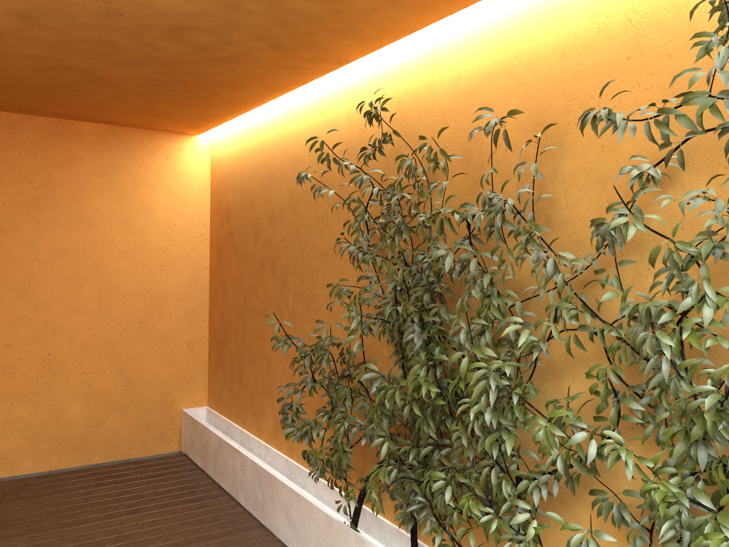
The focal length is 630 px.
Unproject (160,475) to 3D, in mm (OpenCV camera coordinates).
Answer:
(-1713, 1695, 5302)

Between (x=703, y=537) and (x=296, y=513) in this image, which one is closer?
(x=703, y=537)

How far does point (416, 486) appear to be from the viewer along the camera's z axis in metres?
2.72

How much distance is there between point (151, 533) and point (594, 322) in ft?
10.8

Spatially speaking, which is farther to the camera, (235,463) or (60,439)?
(60,439)

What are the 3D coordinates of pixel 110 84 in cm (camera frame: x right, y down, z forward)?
(-170, -127, 423)

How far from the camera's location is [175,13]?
9.69 ft

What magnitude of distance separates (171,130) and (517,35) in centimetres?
391

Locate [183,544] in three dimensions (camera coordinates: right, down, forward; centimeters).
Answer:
(-116, 174, 405)

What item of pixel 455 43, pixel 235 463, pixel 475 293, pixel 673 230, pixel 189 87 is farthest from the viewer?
pixel 235 463

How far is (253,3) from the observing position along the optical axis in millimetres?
2820

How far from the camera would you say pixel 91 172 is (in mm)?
5502

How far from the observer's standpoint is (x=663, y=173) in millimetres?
2089

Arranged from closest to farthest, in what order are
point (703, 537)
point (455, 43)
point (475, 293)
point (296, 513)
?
1. point (703, 537)
2. point (475, 293)
3. point (455, 43)
4. point (296, 513)

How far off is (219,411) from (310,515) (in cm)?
230

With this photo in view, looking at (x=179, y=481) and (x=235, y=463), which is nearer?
(x=235, y=463)

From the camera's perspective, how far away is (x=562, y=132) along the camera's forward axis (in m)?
2.53

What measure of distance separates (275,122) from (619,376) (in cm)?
343

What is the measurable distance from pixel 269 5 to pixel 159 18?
59cm

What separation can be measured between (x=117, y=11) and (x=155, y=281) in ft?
10.7

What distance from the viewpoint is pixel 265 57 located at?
3586mm

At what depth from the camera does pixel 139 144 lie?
5710mm

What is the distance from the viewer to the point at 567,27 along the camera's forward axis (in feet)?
8.23
